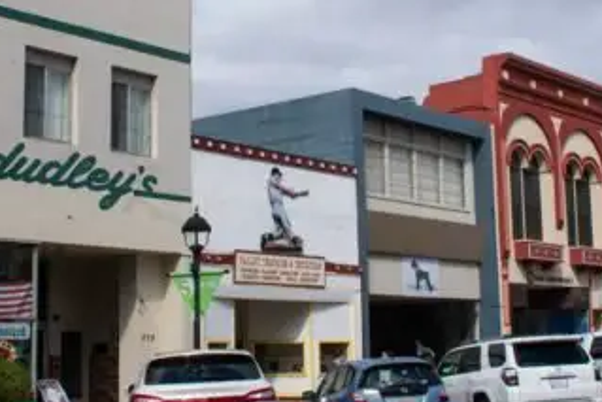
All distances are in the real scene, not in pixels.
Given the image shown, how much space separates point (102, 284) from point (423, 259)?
9.87m

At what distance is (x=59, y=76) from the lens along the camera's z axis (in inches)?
926

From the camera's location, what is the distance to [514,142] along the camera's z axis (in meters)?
36.8

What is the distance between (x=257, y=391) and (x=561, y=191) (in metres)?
25.7

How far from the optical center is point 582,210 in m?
40.2

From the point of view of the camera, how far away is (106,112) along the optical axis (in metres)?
24.0

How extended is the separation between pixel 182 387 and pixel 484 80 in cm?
2343

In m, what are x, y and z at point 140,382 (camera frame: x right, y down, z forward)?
(-1.91, 2.15, 14.89)

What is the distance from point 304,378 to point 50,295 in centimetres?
643

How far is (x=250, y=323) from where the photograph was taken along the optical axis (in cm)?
2902

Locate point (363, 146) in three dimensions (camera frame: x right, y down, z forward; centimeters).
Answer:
(154, -136, 3129)

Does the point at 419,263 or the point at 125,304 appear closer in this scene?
the point at 125,304

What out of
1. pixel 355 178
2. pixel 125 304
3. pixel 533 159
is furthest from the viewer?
pixel 533 159

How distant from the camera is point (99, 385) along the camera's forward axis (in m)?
26.1

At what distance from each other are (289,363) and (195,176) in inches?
217

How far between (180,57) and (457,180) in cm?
1210

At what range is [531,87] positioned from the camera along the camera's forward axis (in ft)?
123

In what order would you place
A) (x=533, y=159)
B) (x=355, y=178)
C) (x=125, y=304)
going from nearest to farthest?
(x=125, y=304) < (x=355, y=178) < (x=533, y=159)

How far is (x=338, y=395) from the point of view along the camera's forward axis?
1823 centimetres

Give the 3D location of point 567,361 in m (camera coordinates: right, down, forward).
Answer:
(4.20, 2.53, 20.19)

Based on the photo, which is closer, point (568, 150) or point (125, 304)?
point (125, 304)

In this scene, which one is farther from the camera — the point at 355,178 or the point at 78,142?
the point at 355,178

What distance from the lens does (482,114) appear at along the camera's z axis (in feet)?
119
